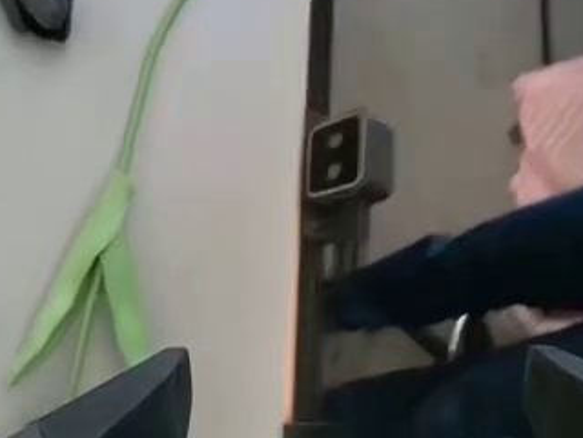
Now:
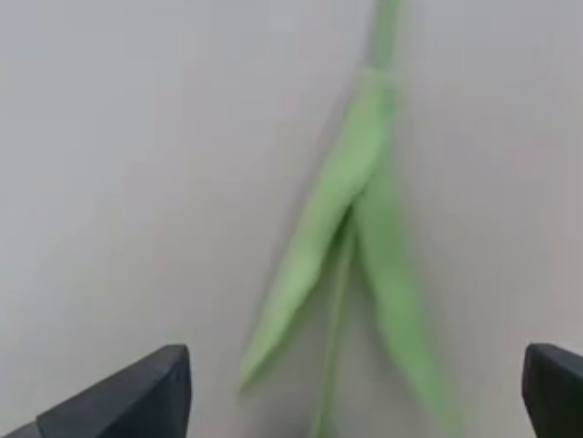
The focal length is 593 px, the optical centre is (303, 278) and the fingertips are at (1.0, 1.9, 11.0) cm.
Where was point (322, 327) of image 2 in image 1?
[74, 341]
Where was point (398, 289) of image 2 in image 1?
[130, 315]
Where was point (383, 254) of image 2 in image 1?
[120, 292]
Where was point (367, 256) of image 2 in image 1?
[108, 292]
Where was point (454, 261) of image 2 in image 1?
[173, 299]
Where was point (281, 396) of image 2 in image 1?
[40, 389]
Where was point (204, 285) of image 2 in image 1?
out of view
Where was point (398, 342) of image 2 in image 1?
[128, 350]
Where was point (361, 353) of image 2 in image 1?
[102, 358]
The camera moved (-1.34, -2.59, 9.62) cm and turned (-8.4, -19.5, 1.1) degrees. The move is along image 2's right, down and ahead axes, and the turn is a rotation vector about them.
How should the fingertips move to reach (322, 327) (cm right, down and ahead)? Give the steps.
Same point in image 1: (74, 341)
Lens distortion: small
With the camera's turn undone = (74, 341) rotated by (8.4, 19.5, -1.1) degrees = (287, 254)
Parallax in y = 254 - 327 = -73 px
Pixels from centre = 254 - 278 = -24 px
Depth = (focal length · move down - pixels from centre · move ahead) / parallax = (593 · (-2.59) - (-24) · 9.62) / (-73) = (-1535.87 - (-230.88)) / (-73) = -1304.99 / (-73) = 17.9 cm
Right of the camera = (x - centre x) · depth / focal length = (322 - 303) · 17.9 / 593 = 0.6 cm
Down from the camera = (y - centre y) · depth / focal length = (327 - 278) · 17.9 / 593 = 1.5 cm
Offset = (right, down, depth) - fingertips = (0.6, 1.5, 17.9) - (1.0, 1.9, 11.0) = (-0.4, -0.4, 6.9) cm
Between the fingers? no
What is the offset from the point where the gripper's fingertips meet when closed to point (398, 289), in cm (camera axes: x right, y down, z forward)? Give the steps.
Same point in image 1: (130, 315)
Lens distortion: small
With the camera's turn undone = (130, 315) rotated by (8.4, 19.5, -1.1) degrees = (337, 229)
Parallax in x = 337 - 398 = -61 px
Pixels from centre = 337 - 303 = 34 px
Depth = (focal length · move right - pixels from centre · move ahead) / parallax = (593 · (-1.34) - 34 · 9.62) / (-61) = (-794.62 - 327.08) / (-61) = -1121.7 / (-61) = 18.4 cm
Right of the camera = (x - centre x) · depth / focal length = (398 - 303) · 18.4 / 593 = 2.9 cm
Down from the camera = (y - centre y) · depth / focal length = (289 - 278) · 18.4 / 593 = 0.3 cm
Offset = (right, down, depth) - fingertips = (2.9, 0.3, 18.4) - (1.0, 1.9, 11.0) = (1.9, -1.6, 7.4) cm
Between the fingers? no
